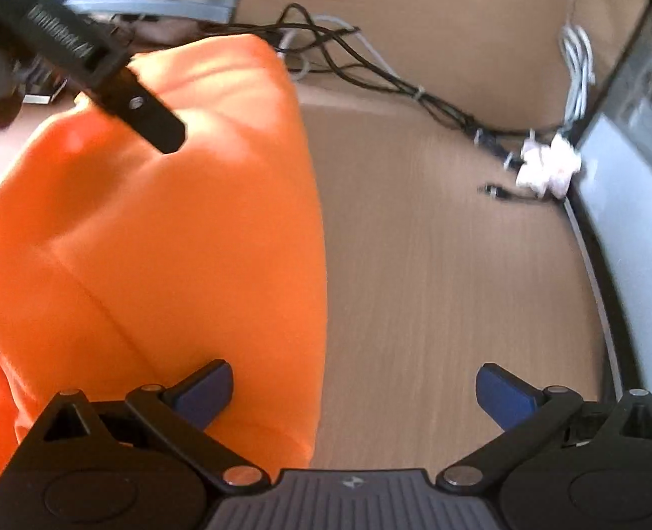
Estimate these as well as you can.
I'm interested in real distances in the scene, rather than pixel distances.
[request] Give me the direct distance from the spot at pixel (562, 200) to the spot at pixel (536, 380).
[reply] ~24 centimetres
[request] Judging by depth only, is the spot at pixel (516, 256) nearer to the viewer than the spot at pixel (562, 64)?
[reply] Yes
[request] Where along the depth axis is the spot at pixel (335, 413), counting from the camera?
[reply] ~17 centimetres
[request] how far behind the spot at pixel (536, 380), depth-wise, is the spot at pixel (562, 200)?
[reply] ~14 centimetres
[request] Where along the depth axis is the spot at pixel (385, 124), counting from the camera?
[reply] ~38 centimetres
[request] how far is the spot at pixel (385, 124) from the spot at pixel (562, 64) in real life
[reply] ~25 centimetres
[request] Let me check the distance from the spot at pixel (516, 256) to the spot at pixel (366, 137).
[reply] ~18 centimetres
[request] So how far away from us is the spot at pixel (366, 137) in this picture?
[reply] ~35 centimetres
